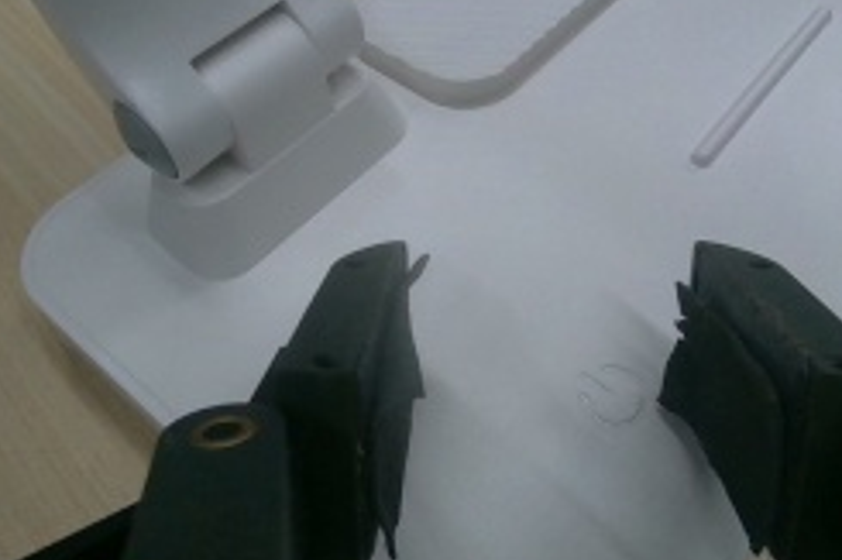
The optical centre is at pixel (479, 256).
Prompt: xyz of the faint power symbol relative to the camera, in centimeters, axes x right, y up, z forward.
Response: (2.0, -2.0, 11.0)

